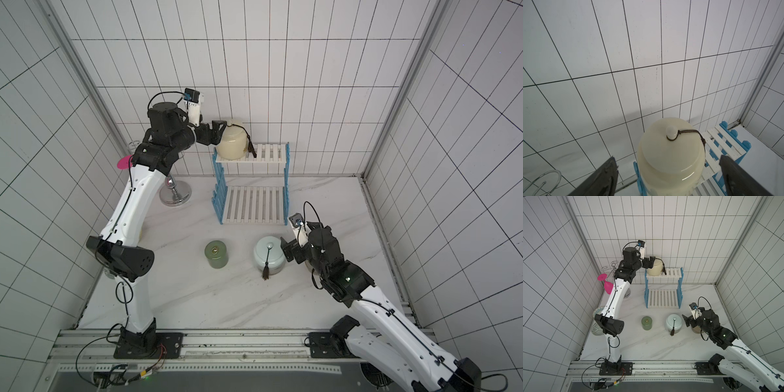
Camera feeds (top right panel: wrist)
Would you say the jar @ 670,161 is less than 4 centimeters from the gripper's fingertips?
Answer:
No.
